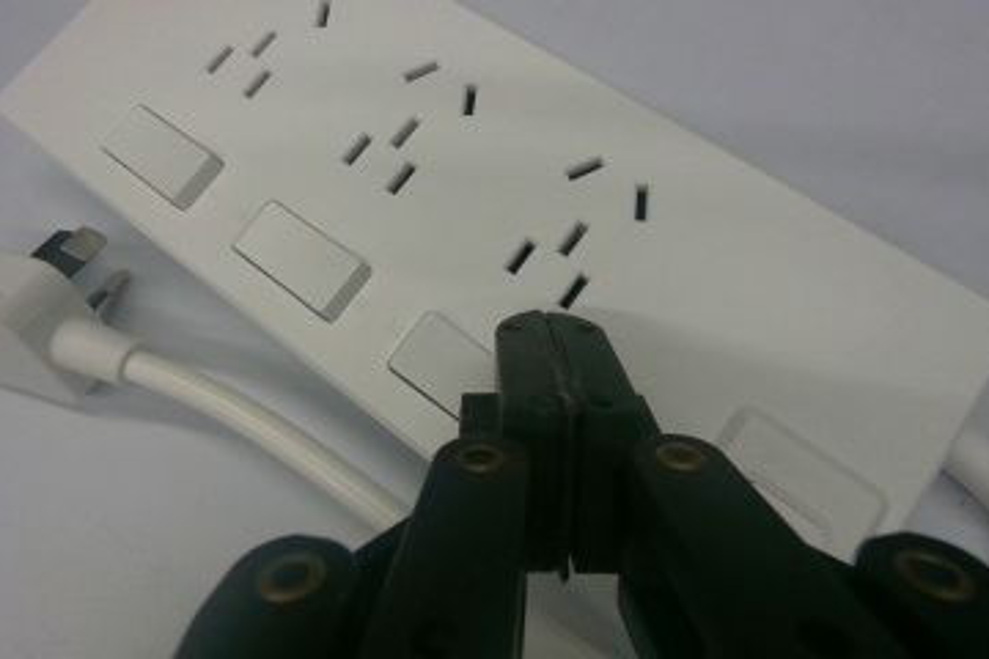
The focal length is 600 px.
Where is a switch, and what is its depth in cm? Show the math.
Pixel: (443, 361)
Opposite edges: (423, 397), (468, 337)
Size in the image = √((468 - 423)² + (397 - 337)²) = 75 px
Actual size ≈ 1.4 cm
Depth = focal length × actual size / size in the image = 600 × 1.4 / 75 = 11.2 cm
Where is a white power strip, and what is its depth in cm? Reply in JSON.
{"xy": [501, 193], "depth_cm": 12.3}
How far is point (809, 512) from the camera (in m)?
0.100
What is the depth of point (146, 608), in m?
0.132
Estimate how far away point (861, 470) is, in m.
0.101
